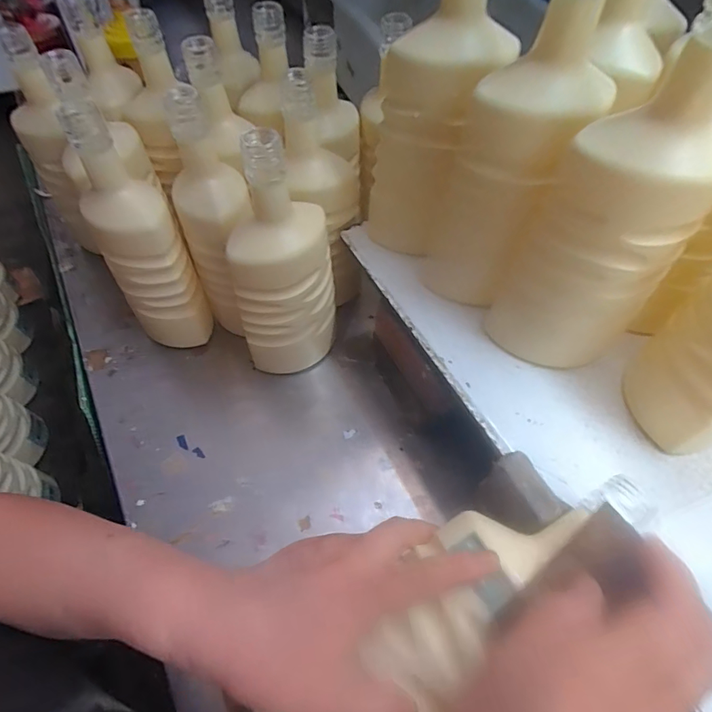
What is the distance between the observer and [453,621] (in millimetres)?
238

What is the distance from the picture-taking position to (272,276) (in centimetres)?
37.9

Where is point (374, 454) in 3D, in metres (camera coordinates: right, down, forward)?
(0.019, 0.099, 0.456)

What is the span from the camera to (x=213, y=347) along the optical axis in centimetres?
52.0

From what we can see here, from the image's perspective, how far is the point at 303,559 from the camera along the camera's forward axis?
0.273 metres

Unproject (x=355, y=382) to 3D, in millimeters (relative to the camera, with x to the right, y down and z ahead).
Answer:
(0, 30, 505)

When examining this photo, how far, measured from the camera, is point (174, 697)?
0.344 metres

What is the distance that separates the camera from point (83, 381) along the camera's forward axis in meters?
0.487

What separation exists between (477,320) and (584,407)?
0.110 meters

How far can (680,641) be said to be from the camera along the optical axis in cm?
17.4

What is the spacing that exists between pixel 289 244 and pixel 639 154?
24.2 centimetres

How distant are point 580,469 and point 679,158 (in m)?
0.202

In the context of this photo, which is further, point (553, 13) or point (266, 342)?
point (266, 342)

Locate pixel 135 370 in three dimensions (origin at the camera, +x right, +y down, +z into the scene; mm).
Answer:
(-242, 16, 501)

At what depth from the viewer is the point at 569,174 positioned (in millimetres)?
283

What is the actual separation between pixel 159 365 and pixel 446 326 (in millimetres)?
319

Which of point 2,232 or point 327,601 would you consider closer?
point 327,601

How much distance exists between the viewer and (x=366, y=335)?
1.767 ft

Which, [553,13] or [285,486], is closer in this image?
[553,13]

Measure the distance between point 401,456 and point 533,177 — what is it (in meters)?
0.277

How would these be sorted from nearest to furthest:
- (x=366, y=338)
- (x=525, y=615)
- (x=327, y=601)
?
1. (x=525, y=615)
2. (x=327, y=601)
3. (x=366, y=338)

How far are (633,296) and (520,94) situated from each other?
0.154 m

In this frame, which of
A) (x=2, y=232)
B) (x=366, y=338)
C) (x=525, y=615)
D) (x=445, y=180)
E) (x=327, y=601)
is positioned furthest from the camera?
(x=2, y=232)
